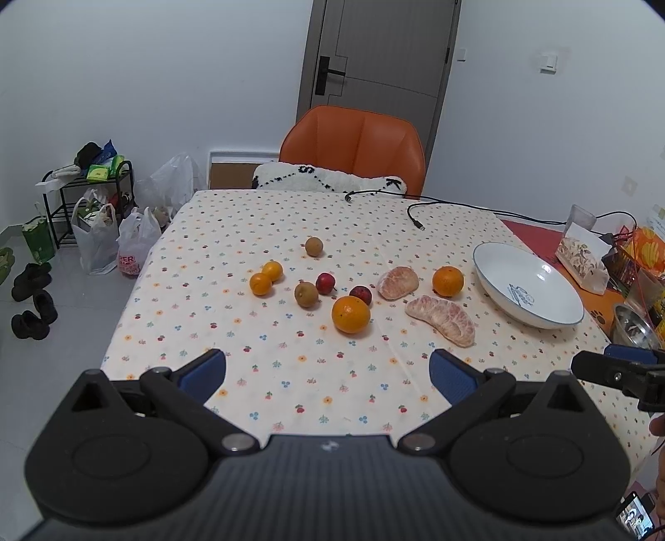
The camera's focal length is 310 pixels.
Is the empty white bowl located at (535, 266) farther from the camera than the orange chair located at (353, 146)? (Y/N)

N

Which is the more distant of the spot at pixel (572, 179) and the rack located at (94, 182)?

the rack located at (94, 182)

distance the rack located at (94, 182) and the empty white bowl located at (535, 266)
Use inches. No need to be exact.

77 inches

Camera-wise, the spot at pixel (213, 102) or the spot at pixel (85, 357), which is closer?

the spot at pixel (85, 357)

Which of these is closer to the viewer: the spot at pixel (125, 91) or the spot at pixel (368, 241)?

the spot at pixel (368, 241)

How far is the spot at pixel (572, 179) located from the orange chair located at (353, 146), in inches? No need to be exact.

33 inches

